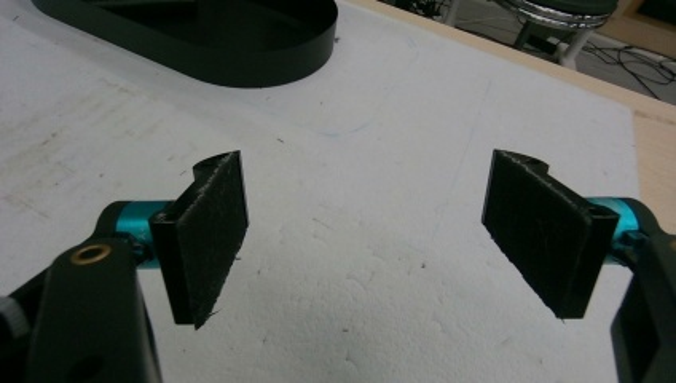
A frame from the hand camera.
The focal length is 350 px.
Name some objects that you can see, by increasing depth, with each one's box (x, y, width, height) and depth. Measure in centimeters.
1. black plastic tray: [32, 0, 306, 88]; 30.1 cm
2. black cable: [584, 41, 92, 58]; 178.7 cm

